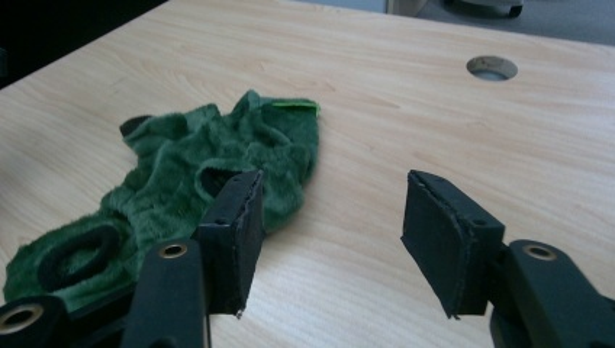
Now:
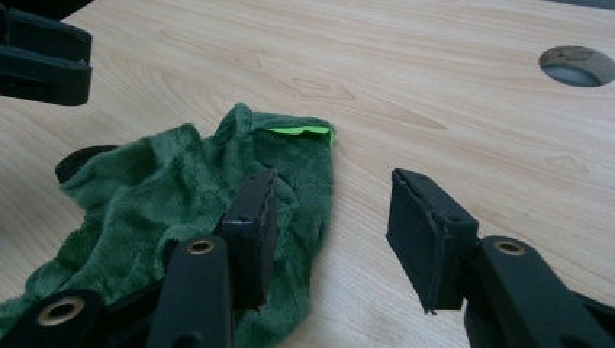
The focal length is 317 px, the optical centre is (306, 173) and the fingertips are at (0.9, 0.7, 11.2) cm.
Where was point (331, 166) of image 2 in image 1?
[317, 128]
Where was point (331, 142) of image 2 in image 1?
[316, 114]
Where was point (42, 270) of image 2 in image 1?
[114, 191]
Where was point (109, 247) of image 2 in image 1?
[162, 174]
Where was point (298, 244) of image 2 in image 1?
[295, 163]
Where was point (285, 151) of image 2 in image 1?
[284, 116]
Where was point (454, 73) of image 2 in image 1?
[407, 73]
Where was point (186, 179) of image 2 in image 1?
[212, 138]
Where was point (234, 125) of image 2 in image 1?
[246, 105]
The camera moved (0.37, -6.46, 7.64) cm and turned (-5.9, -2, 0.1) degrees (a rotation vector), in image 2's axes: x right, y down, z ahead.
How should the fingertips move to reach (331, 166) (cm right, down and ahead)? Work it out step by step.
Match in image 1: (317, 128)
Lens distortion: small
With the camera's turn undone = (317, 128) rotated by (5.9, 2, -0.1) degrees = (328, 94)
Parallax in y = 94 - 166 = -72 px
Pixels from centre = 94 - 173 = -79 px
Depth = (focal length * move down - pixels from centre * move ahead) / parallax = (317 * (-6.46) - (-79) * 7.64) / (-72) = (-2047.82 - (-603.56)) / (-72) = -1444.26 / (-72) = 20.1 cm
Right of the camera = (x - centre x) * depth / focal length = (331 - 306) * 20.1 / 317 = 1.6 cm
Down from the camera = (y - centre y) * depth / focal length = (166 - 173) * 20.1 / 317 = -0.4 cm
Offset = (right, down, depth) - fingertips = (1.6, -0.4, 20.1) - (0.9, 0.7, 11.2) = (0.7, -1.1, 8.9) cm
If I closed now, would that point be between the fingertips? no
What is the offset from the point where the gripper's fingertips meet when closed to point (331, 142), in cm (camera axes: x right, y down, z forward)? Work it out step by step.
Match in image 1: (316, 114)
Lens distortion: small
With the camera's turn undone = (316, 114) rotated by (5.9, 2, -0.1) degrees = (327, 79)
Parallax in y = 79 - 142 = -63 px
Pixels from centre = 79 - 173 = -94 px
Depth = (focal length * move down - pixels from centre * move ahead) / parallax = (317 * (-6.46) - (-94) * 7.64) / (-63) = (-2047.82 - (-718.16)) / (-63) = -1329.66 / (-63) = 21.1 cm
Right of the camera = (x - centre x) * depth / focal length = (331 - 306) * 21.1 / 317 = 1.7 cm
Down from the camera = (y - centre y) * depth / focal length = (142 - 173) * 21.1 / 317 = -2.1 cm
Offset = (right, down, depth) - fingertips = (1.7, -2.1, 21.1) - (0.9, 0.7, 11.2) = (0.8, -2.8, 9.9) cm
If I closed now, would that point be between the fingertips? no
